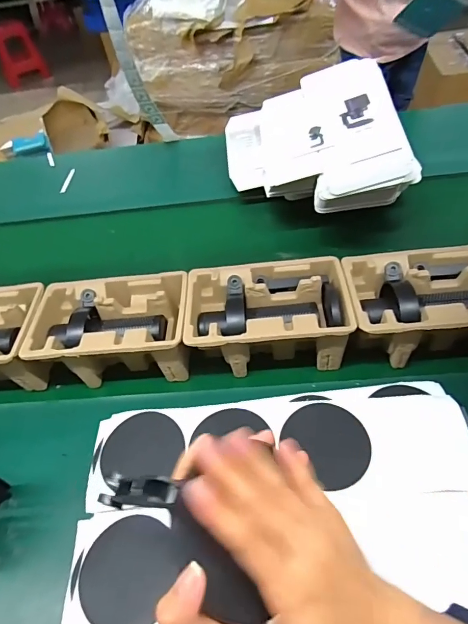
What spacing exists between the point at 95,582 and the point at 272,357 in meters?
0.36

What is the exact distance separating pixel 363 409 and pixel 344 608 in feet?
0.80

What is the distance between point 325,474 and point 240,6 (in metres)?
1.94

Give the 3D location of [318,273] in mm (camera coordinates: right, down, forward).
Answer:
(127, -58, 604)

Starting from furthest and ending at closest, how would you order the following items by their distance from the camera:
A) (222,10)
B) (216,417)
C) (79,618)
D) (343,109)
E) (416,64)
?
(222,10), (416,64), (343,109), (216,417), (79,618)

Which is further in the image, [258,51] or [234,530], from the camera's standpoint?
[258,51]

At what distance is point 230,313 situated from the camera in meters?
0.56

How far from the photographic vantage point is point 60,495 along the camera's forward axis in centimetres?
52.7

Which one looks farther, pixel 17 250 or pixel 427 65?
pixel 427 65

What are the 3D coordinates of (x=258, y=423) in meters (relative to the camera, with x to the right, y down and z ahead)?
(0.028, 0.128, 0.462)

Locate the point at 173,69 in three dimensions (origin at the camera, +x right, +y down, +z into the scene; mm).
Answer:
(-284, -1130, 1879)

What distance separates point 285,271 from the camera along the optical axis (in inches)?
24.00

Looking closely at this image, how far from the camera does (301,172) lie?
79.9 centimetres

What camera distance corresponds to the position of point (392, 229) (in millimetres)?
810

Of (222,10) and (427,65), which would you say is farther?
(427,65)

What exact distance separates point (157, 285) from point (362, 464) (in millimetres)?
380

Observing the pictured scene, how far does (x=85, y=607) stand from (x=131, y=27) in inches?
83.55

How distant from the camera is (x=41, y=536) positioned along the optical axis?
0.50 meters

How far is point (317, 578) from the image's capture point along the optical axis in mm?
230

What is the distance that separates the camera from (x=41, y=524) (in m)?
0.51

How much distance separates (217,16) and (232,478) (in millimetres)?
1959

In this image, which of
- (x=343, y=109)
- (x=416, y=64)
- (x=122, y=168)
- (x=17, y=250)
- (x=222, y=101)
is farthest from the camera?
(x=222, y=101)

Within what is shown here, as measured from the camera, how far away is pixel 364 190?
72.4 cm
